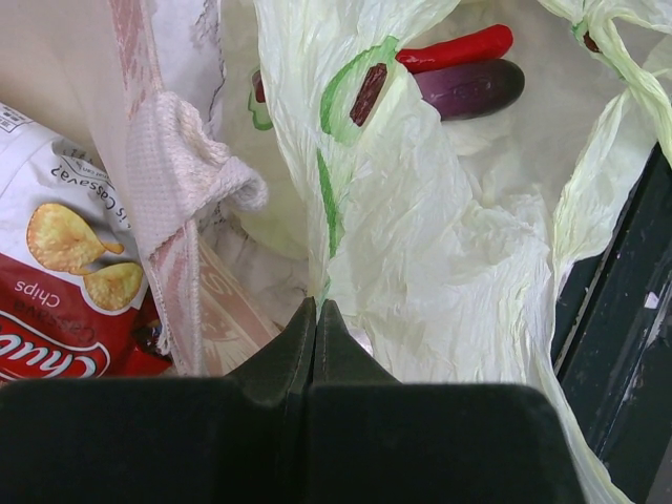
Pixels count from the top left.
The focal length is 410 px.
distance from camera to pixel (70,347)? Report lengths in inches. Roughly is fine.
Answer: I'd estimate 8 in.
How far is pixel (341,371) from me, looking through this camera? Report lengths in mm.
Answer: I'd estimate 82 mm.
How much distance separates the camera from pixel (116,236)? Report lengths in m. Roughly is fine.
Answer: Maybe 0.23 m.
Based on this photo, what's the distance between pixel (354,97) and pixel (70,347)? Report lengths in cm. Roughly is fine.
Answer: Just about 19 cm.
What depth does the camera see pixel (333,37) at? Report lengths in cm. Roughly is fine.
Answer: About 13 cm from the camera.
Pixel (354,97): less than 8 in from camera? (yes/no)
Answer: yes
